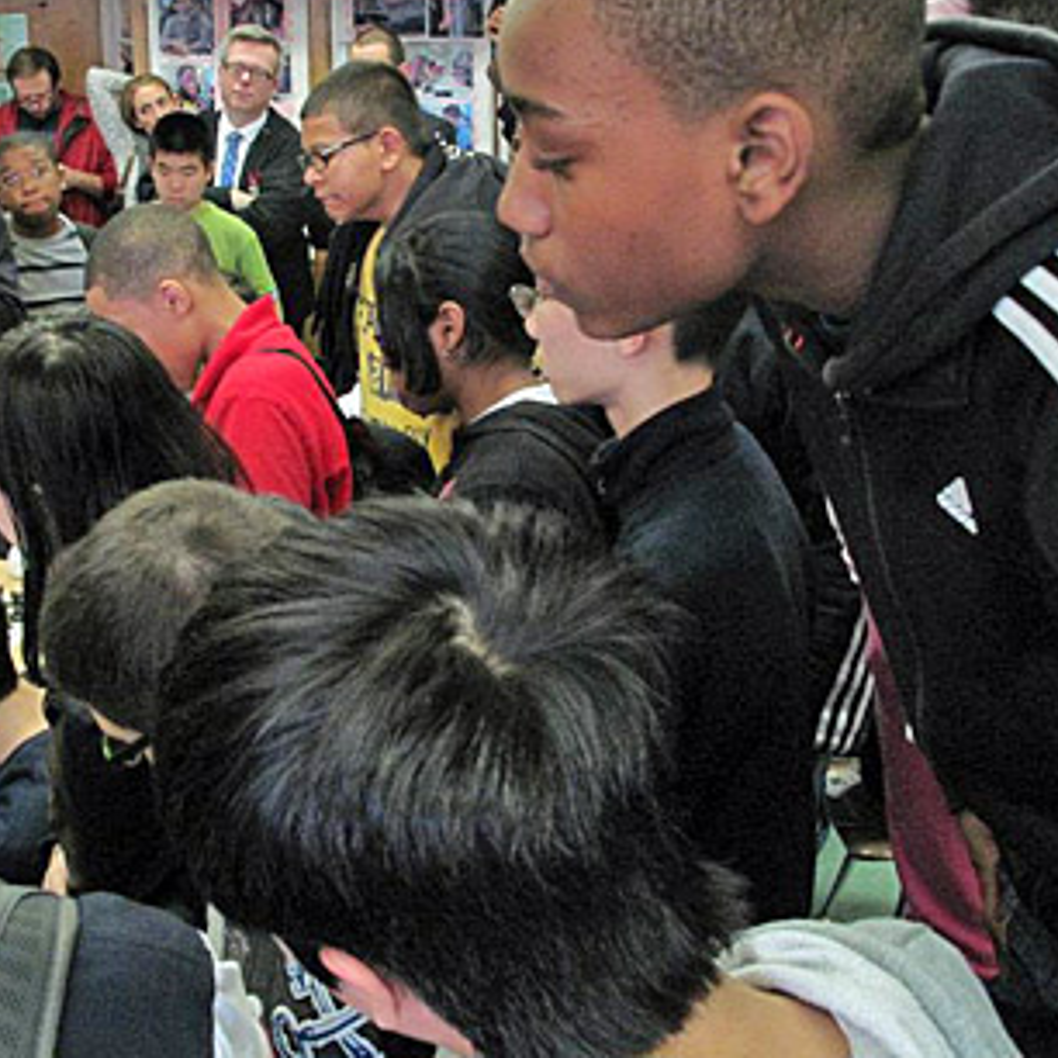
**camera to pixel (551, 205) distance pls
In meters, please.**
2.03 m

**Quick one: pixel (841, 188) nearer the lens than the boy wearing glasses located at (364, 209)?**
yes

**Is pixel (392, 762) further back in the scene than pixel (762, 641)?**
no

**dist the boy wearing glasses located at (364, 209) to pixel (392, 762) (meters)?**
2.16 m

